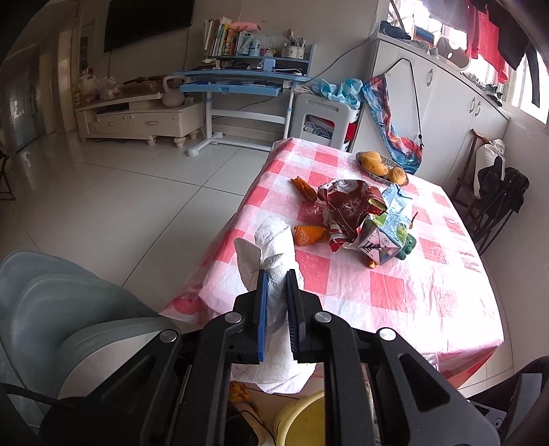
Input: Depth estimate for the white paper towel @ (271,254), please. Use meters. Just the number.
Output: 0.123
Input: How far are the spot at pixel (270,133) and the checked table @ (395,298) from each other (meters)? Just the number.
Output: 1.472
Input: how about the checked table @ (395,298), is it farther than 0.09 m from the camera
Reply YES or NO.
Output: YES
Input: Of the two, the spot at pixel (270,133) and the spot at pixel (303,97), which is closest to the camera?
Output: spot at pixel (303,97)
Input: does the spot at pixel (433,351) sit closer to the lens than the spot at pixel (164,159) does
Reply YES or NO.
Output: YES
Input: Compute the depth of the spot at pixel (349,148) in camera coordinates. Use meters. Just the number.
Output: 1.230
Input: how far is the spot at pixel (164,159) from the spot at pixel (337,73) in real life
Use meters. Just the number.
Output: 1.282
